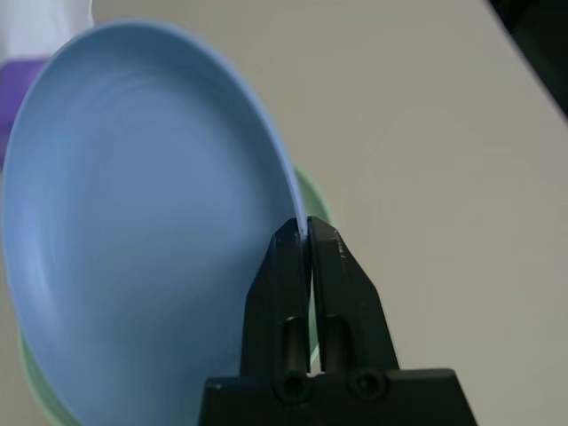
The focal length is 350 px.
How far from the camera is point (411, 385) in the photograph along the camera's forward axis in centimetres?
6.1

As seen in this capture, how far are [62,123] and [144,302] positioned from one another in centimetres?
9.6

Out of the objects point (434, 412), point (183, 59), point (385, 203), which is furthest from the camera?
point (385, 203)

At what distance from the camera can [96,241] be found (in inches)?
6.99

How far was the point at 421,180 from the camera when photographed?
257 mm

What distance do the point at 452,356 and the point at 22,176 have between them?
257 millimetres

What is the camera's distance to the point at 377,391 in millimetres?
61

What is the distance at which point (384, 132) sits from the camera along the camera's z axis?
0.913 feet

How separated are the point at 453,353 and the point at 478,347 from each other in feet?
0.05

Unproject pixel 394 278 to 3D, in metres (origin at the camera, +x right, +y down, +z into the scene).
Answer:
(0.075, 0.042, 0.227)

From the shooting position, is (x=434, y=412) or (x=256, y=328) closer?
(x=434, y=412)

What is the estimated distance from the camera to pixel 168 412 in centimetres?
16.0

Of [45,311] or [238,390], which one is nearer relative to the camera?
[238,390]

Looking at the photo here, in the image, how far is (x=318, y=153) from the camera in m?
0.27

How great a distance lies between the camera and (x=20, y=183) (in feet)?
0.58

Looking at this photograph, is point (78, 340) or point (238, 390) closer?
point (238, 390)

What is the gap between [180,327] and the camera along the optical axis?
16.2 centimetres

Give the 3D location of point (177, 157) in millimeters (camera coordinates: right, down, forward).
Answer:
(-45, -24, 155)

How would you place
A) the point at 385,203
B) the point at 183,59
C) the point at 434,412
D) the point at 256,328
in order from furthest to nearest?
1. the point at 385,203
2. the point at 183,59
3. the point at 256,328
4. the point at 434,412

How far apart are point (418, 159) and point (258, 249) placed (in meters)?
0.18

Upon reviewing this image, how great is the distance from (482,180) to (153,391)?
9.86 inches

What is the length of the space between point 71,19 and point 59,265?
17.6 cm

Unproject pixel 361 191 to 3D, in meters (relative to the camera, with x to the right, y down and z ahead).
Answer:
(0.060, -0.016, 0.256)
